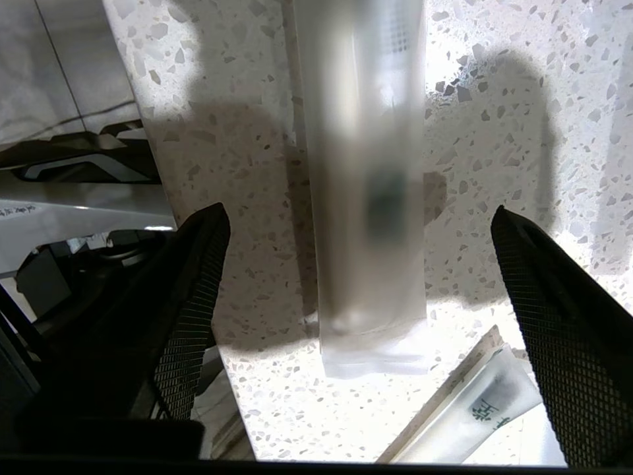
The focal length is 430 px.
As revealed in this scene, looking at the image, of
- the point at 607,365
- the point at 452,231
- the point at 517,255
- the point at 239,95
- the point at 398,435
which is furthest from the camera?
the point at 398,435

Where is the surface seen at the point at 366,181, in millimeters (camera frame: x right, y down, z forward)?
(16, -18, 138)

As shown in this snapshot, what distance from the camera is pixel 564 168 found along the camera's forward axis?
0.145 m

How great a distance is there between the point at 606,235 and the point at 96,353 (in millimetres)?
171

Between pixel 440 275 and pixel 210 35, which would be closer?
pixel 210 35

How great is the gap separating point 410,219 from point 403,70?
48 millimetres

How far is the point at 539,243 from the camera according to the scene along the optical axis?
0.329 feet

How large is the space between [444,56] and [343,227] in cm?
6.0

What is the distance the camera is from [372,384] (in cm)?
18.0

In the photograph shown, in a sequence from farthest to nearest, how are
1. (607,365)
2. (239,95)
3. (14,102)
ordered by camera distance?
(14,102), (239,95), (607,365)

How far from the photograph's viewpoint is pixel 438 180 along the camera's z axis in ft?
0.466

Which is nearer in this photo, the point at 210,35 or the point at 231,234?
the point at 210,35

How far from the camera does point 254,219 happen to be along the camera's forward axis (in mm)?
143

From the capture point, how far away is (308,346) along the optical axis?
16.8cm

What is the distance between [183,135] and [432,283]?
0.332 feet

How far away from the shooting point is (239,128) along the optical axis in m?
0.129

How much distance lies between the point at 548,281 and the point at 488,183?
0.062 meters

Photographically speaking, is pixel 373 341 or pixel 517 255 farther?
pixel 373 341

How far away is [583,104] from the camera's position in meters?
0.135

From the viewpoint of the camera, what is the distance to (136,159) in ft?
2.696

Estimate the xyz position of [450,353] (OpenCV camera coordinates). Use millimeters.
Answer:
(56, 49, 177)

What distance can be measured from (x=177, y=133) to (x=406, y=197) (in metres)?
0.075

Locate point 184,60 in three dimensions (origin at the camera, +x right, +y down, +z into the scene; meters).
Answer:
(-0.036, -0.049, 0.120)
